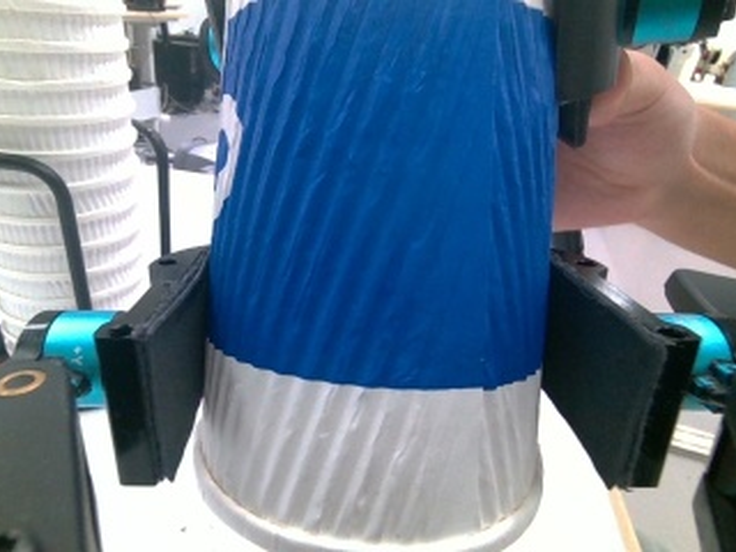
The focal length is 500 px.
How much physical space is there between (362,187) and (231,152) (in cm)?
2.4

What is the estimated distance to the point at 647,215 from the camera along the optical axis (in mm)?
223

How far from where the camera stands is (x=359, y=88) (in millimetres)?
65

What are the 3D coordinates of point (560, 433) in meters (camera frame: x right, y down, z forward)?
(0.104, 0.086, 0.283)

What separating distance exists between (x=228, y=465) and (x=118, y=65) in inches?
8.08

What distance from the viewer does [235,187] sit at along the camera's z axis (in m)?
0.076

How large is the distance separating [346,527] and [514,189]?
5.4 cm

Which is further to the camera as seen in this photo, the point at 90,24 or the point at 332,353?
the point at 90,24

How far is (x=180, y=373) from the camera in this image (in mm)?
78

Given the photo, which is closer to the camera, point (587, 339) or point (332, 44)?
point (332, 44)

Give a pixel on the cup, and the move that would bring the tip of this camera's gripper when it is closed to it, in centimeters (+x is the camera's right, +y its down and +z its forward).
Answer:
(378, 231), offset (0.1, -1.2, -4.5)

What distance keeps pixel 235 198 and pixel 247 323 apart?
0.063ft

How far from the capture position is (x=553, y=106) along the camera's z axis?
9.0 centimetres

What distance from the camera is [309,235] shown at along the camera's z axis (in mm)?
69

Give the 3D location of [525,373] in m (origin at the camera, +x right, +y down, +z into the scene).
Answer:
(0.024, 0.015, 0.079)

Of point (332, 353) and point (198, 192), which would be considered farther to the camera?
point (198, 192)

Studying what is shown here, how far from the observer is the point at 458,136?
0.067 m

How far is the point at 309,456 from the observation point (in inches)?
2.78
